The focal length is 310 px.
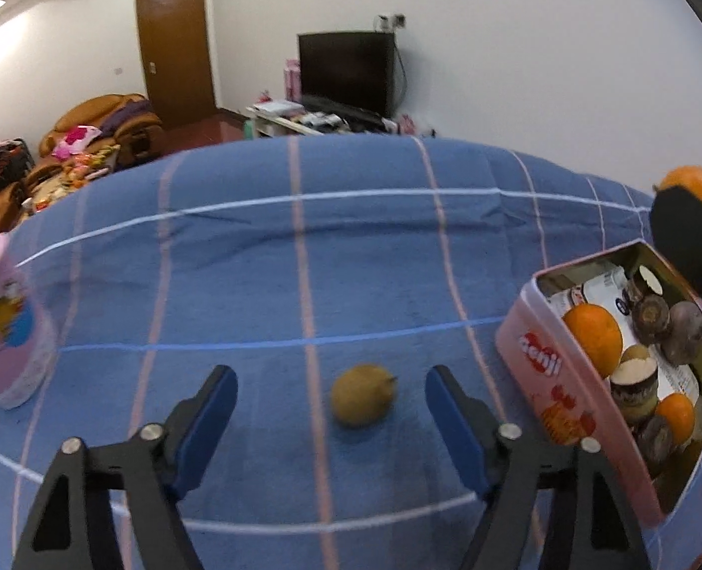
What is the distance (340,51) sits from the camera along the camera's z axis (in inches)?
49.28

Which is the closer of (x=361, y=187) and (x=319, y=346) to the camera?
(x=319, y=346)

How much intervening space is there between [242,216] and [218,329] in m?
0.072

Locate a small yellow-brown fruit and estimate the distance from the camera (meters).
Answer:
[363,395], 0.119 meters

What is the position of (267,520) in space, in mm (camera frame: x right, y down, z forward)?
(-32, 95, 93)

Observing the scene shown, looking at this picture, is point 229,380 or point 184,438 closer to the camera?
point 184,438

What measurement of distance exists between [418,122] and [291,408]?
4.897ft

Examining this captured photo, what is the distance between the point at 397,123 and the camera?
1.215 meters

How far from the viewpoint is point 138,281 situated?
0.553 ft

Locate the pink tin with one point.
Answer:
[544,374]

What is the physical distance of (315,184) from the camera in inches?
7.31

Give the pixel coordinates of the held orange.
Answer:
(699, 189)

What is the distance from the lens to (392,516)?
0.321 ft

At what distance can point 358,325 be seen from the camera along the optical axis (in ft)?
0.543

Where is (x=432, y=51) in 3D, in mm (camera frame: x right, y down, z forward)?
(383, -1042, 1039)

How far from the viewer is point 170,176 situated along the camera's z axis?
0.178 m

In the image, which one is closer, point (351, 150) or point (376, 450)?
point (376, 450)

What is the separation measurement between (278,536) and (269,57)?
2.897 m

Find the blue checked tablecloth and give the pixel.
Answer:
(339, 259)

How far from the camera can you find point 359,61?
1212mm

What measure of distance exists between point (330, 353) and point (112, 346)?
13.4cm
